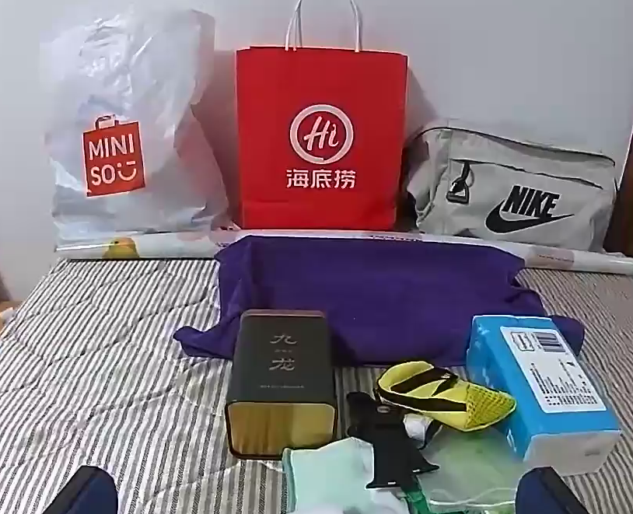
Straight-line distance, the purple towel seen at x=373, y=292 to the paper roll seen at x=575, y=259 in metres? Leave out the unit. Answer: 0.344
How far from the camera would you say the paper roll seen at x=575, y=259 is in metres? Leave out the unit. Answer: 0.657
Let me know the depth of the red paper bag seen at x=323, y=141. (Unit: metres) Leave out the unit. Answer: 0.646
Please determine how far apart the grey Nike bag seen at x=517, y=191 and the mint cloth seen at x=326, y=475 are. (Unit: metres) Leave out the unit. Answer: 0.514
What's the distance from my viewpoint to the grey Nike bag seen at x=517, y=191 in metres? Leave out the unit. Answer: 0.655
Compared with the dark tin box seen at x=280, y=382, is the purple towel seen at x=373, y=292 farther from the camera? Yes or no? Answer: Yes.
